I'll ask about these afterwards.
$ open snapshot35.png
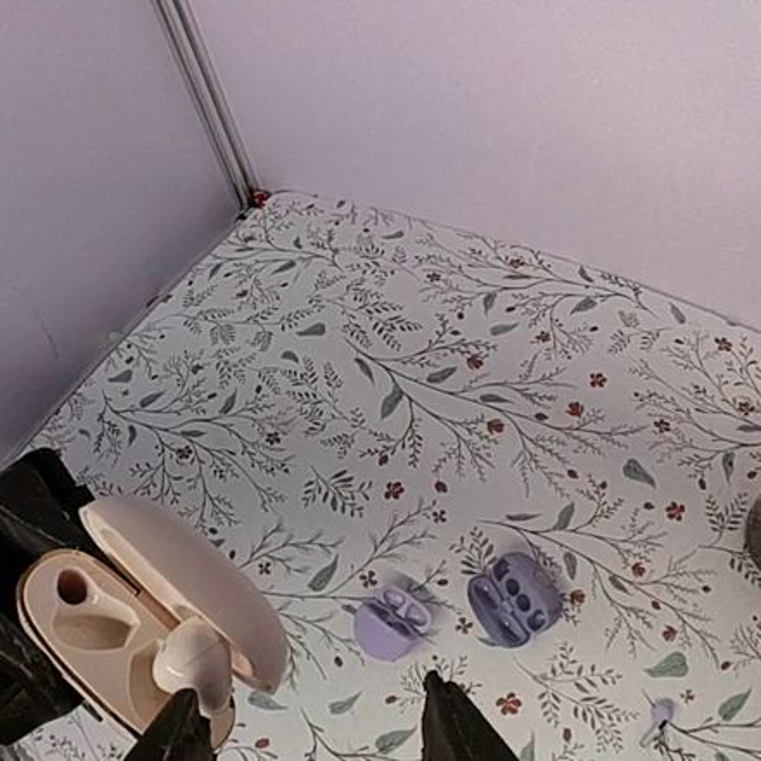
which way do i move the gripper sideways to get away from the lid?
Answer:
right
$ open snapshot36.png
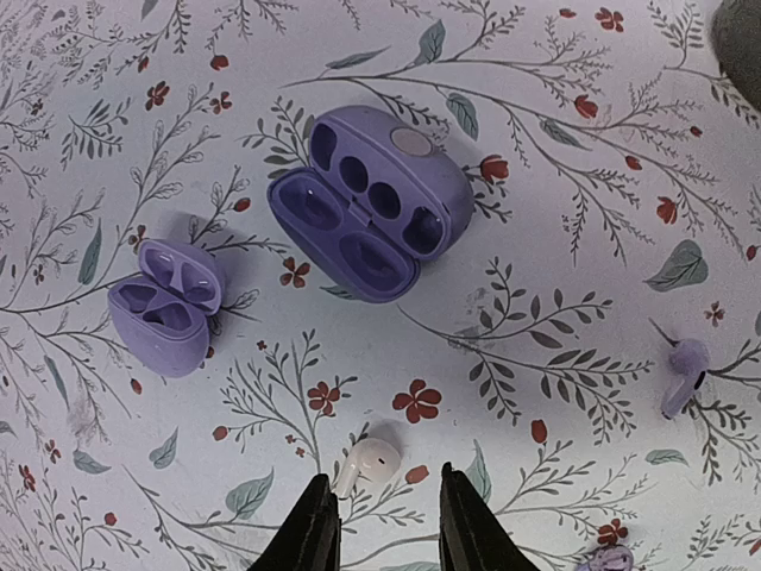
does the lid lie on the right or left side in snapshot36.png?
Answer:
left
